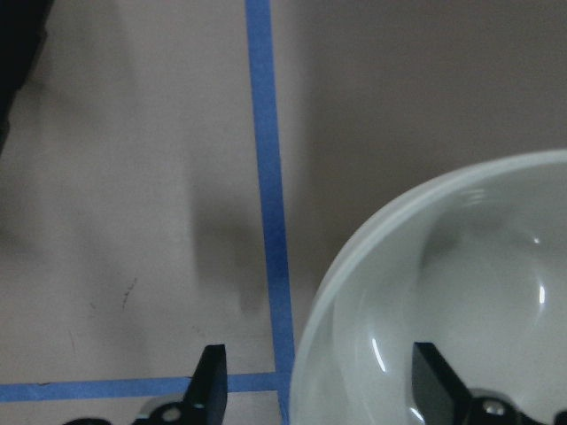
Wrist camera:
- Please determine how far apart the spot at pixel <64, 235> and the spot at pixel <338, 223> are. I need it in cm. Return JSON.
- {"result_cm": 12.2}
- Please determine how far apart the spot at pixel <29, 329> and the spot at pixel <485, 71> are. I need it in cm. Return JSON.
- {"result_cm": 23.4}
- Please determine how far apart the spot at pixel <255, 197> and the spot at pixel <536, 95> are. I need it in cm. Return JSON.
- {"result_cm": 12.6}
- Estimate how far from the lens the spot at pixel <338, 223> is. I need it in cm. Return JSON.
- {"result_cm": 18.1}
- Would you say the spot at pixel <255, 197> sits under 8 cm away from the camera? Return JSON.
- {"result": false}
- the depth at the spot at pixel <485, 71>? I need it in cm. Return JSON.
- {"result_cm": 16.8}
